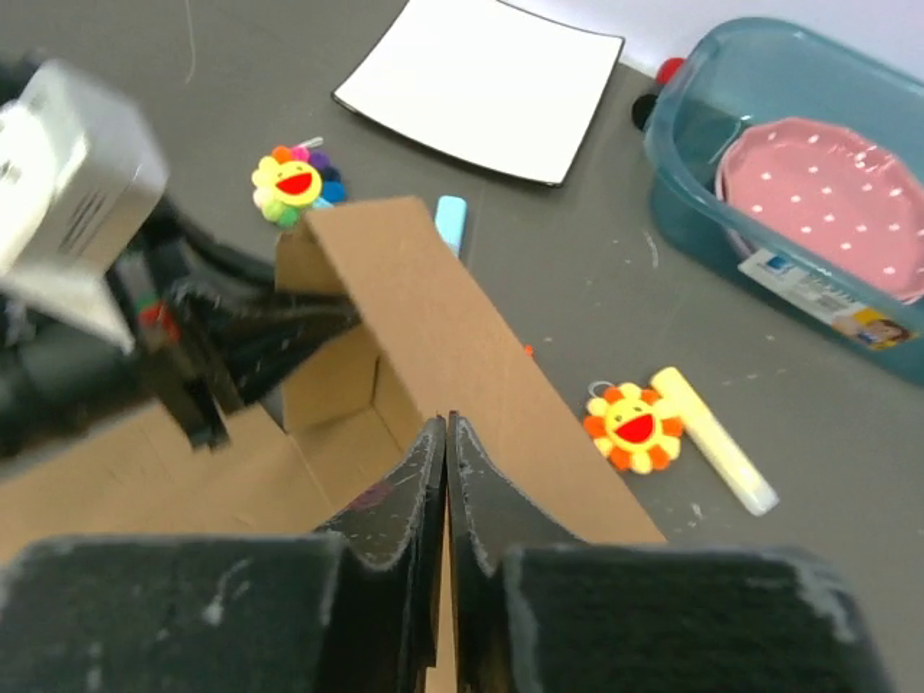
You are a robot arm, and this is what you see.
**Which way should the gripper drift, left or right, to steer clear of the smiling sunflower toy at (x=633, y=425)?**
left

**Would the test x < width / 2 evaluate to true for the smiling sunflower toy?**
no

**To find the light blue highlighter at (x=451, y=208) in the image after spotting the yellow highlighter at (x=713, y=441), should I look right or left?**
left

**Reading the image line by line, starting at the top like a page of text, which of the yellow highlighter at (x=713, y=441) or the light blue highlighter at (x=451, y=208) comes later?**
the yellow highlighter

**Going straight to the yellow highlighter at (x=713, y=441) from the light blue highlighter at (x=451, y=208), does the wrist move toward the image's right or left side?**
right

